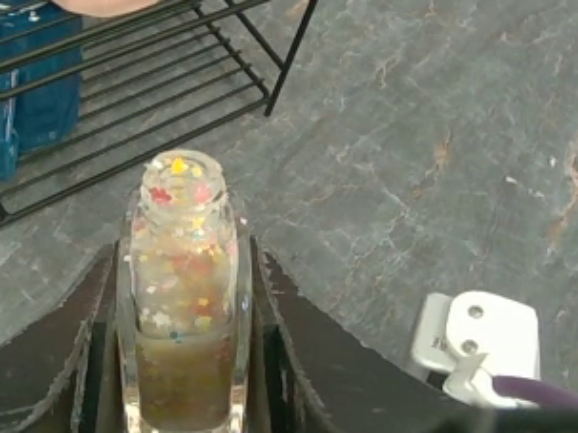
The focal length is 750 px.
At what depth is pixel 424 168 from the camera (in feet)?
1.90

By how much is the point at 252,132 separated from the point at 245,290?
0.43 metres

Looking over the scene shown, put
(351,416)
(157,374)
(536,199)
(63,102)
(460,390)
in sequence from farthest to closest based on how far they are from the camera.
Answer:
(536,199) → (63,102) → (460,390) → (157,374) → (351,416)

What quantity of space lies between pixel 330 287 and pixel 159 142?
6.10 inches

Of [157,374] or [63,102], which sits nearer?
[157,374]

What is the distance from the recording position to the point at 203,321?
12.0cm

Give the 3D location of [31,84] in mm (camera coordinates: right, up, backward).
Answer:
(-134, 68, -374)

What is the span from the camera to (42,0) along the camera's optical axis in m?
0.39

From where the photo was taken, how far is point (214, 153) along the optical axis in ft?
1.74

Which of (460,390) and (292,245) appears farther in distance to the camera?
(292,245)

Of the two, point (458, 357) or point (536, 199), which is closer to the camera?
point (458, 357)

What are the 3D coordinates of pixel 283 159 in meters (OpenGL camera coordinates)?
(-0.005, 0.042, -0.547)

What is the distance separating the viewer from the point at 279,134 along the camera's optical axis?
556 millimetres

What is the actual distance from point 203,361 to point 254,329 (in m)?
0.01

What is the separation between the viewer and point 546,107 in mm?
649

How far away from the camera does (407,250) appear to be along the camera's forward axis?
540mm

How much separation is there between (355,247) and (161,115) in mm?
166

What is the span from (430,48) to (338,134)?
135 millimetres

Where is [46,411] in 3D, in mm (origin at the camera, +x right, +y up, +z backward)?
(-24, -19, -72)

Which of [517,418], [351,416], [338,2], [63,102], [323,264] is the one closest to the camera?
[517,418]

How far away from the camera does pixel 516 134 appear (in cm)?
62.4

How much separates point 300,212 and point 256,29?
16.8 cm

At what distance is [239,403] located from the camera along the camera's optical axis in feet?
0.43
